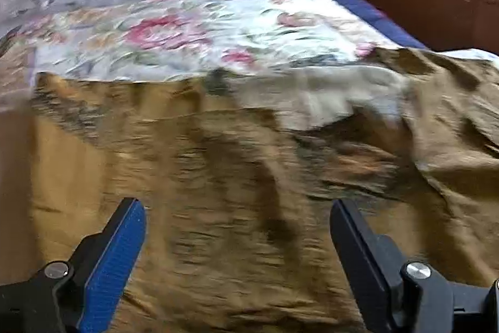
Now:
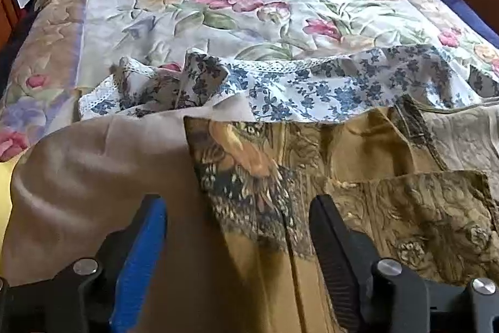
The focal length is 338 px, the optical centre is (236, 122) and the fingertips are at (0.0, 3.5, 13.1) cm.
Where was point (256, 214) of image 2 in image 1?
[58, 113]
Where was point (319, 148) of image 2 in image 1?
[130, 97]
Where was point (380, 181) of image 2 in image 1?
[176, 117]
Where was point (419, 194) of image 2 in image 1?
[202, 122]
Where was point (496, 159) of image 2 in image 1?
[300, 102]
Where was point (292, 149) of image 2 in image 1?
[109, 96]
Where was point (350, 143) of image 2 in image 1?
[159, 97]
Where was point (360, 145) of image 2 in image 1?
[169, 99]
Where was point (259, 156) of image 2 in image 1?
[75, 92]
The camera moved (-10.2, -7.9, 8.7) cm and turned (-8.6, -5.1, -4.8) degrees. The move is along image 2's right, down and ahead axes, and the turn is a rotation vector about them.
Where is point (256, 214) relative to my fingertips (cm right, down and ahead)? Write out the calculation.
Match in image 1: (58, 113)
Lens distortion: significant, but it mostly cancels in the depth
Corrected for the turn = (58, 113) rotated by (8.6, 5.1, 4.8) degrees = (95, 50)
Shift in y = 50 - 214 = -164 px
Pixels from centre = 50 - 122 = -72 px
Depth = (focal length × move down - pixels from centre × move ahead) / shift = (338 × (-7.9) - (-72) × 8.7) / (-164) = (-2670.2 - (-626.4)) / (-164) = -2043.8 / (-164) = 12.5 cm
Right of the camera = (x - centre x) × depth / focal length = (256 - 236) × 12.5 / 338 = 0.7 cm
Down from the camera = (y - centre y) × depth / focal length = (214 - 122) × 12.5 / 338 = 3.4 cm
From the fingertips = (right, down, depth) - fingertips = (0.7, 3.4, 12.5) - (0.0, 3.5, 13.1) = (0.7, -0.1, -0.6) cm
Between the fingers? yes
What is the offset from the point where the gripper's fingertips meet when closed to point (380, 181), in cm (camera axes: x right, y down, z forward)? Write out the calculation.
Match in image 1: (176, 117)
Lens distortion: too large to triangulate
Depth ≈ 17.3 cm
Right of the camera ≈ 8.0 cm
Down from the camera ≈ 3.3 cm
From the fingertips = (right, down, depth) - fingertips = (8.0, 3.3, 17.3) - (0.0, 3.5, 13.1) = (8.0, -0.2, 4.2) cm
Between the fingers? no
